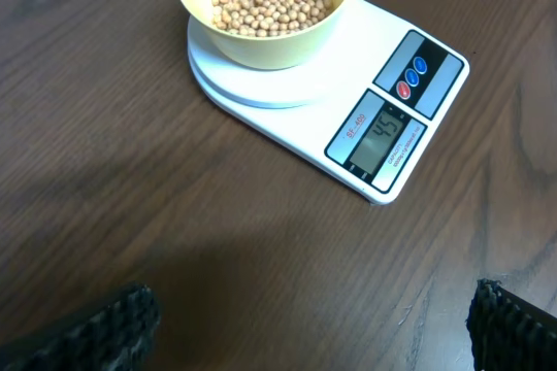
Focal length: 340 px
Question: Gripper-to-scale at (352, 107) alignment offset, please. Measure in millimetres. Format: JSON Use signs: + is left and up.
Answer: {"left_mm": -27, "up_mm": 14}

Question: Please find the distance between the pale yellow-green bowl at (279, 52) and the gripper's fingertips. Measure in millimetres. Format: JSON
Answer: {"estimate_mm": 171}

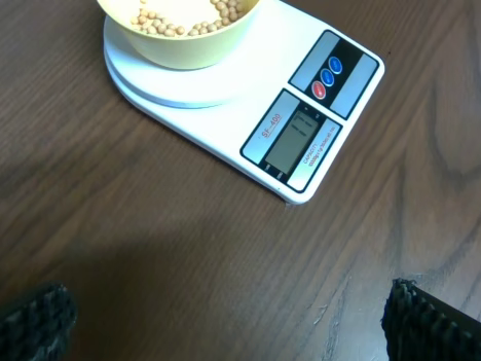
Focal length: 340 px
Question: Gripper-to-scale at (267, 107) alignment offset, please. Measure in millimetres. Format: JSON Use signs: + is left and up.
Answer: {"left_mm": -27, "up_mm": 13}

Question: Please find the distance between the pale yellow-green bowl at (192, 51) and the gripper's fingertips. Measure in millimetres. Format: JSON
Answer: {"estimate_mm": 172}

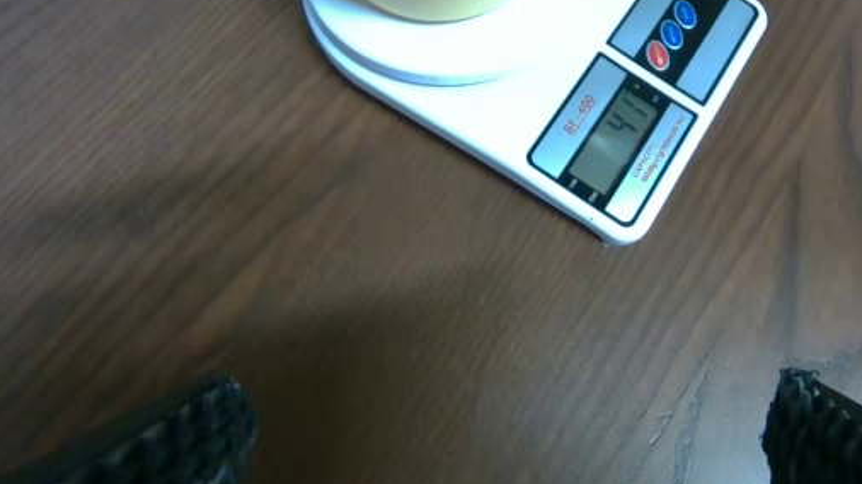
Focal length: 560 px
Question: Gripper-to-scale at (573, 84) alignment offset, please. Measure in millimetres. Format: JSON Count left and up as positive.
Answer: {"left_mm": -27, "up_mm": 14}

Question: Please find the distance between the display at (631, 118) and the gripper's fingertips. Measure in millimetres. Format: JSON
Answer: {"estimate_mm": 184}

